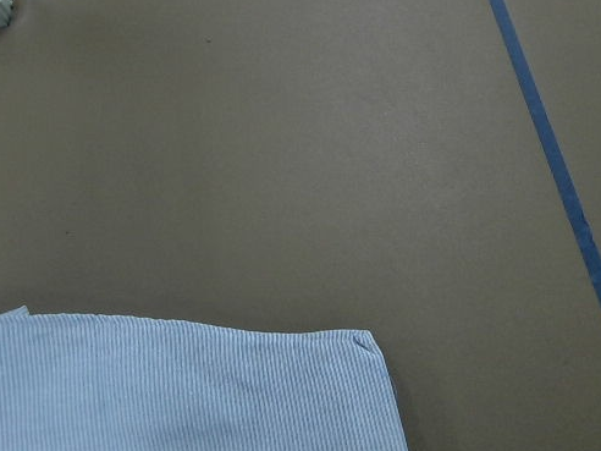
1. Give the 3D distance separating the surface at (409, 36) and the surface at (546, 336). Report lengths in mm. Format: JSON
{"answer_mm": 224}
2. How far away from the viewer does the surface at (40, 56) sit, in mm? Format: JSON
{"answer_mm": 431}
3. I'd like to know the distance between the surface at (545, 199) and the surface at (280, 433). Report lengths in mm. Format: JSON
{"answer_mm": 213}
